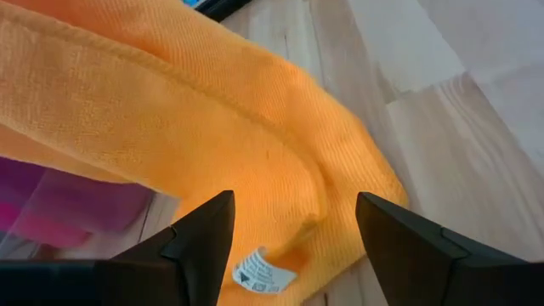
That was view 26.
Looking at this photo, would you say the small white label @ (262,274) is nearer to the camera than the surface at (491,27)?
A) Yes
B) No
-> A
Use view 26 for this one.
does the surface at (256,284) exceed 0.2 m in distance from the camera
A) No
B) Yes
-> A
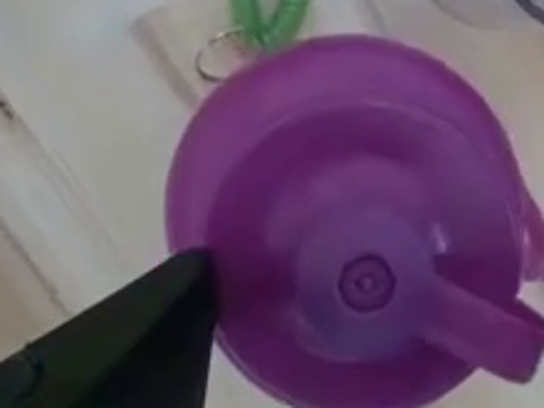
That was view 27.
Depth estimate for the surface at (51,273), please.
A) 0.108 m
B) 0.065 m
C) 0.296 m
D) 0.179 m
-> C
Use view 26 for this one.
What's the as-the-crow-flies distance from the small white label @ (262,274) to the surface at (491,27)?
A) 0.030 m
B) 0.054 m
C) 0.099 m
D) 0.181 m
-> D
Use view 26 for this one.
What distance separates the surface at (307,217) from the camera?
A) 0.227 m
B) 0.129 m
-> B
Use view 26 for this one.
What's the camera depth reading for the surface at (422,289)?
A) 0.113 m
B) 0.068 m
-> B
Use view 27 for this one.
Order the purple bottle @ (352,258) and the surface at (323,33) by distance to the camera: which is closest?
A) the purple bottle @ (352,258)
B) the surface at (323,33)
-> A
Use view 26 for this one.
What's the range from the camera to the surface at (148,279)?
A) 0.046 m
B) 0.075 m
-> A
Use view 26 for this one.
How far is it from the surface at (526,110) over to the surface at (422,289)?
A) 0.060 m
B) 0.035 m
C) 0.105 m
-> C
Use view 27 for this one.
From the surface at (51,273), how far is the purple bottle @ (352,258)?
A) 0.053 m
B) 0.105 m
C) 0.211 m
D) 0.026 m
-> C
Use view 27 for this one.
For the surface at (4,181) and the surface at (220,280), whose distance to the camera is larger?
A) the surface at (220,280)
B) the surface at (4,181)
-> B
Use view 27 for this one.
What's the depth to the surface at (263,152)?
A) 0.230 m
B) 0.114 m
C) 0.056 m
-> B
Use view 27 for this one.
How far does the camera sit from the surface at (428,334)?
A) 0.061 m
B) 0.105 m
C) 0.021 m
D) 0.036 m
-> B
